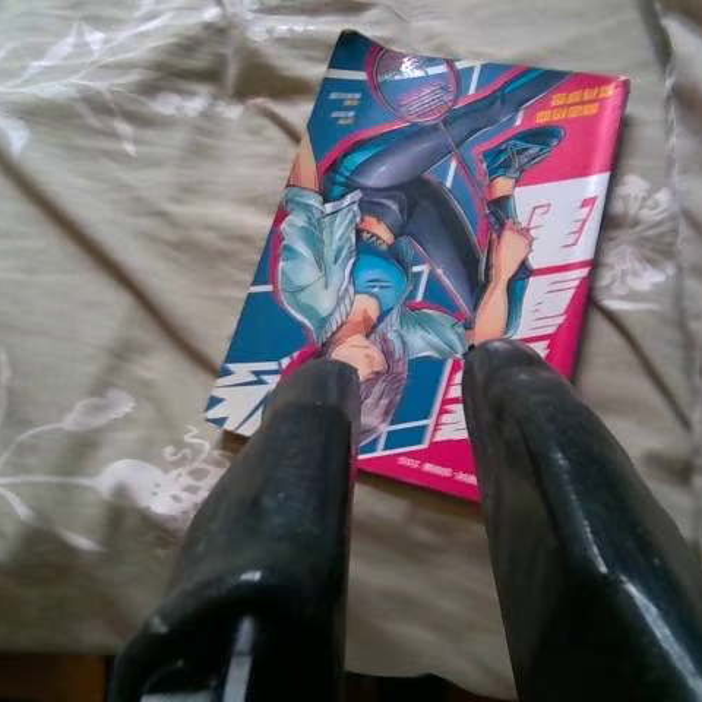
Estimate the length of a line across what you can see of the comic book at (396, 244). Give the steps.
True span ≈ 14.8 cm
Edges: (279, 210), (586, 301)
Span in the image = √((586 - 279)² + (301 - 210)²) = 320 px
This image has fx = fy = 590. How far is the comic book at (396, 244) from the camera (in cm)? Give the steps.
Distance from the camera = focal length × true span / span in the image = 590 × 14.8 / 320 = 27.3 cm
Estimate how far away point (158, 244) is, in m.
0.298
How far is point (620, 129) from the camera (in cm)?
28.0
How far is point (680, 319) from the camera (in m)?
0.243
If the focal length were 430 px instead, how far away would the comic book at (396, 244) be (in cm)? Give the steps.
Distance from the camera = focal length × true span / span in the image = 430 × 14.8 / 320 = 19.9 cm
